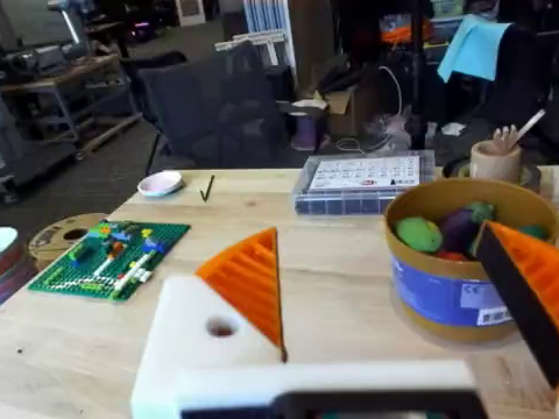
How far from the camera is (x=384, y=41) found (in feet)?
11.952

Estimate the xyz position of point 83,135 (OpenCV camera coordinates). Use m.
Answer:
(-1.870, -0.704, 4.060)

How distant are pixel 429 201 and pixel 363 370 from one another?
329 mm

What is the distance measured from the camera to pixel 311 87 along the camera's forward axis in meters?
3.393

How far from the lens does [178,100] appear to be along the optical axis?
1512mm

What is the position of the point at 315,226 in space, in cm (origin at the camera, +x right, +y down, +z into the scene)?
(4.8, 2.3, 57.4)

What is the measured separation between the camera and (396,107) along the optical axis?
319.5cm

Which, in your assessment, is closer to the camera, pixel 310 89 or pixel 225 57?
pixel 225 57

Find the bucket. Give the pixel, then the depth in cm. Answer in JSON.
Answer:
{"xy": [466, 274], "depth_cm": 31.5}

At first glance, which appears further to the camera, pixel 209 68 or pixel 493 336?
pixel 209 68

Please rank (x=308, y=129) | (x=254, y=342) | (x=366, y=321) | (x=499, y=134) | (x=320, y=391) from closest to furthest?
(x=320, y=391)
(x=254, y=342)
(x=366, y=321)
(x=499, y=134)
(x=308, y=129)

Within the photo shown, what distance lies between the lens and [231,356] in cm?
14.5

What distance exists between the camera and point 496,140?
545mm

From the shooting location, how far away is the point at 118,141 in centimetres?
403.0

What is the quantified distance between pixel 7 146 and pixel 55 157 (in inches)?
13.33

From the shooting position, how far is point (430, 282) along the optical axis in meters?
0.336

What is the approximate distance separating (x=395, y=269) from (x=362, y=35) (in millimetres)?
3643

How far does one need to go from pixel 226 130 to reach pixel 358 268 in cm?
123.2
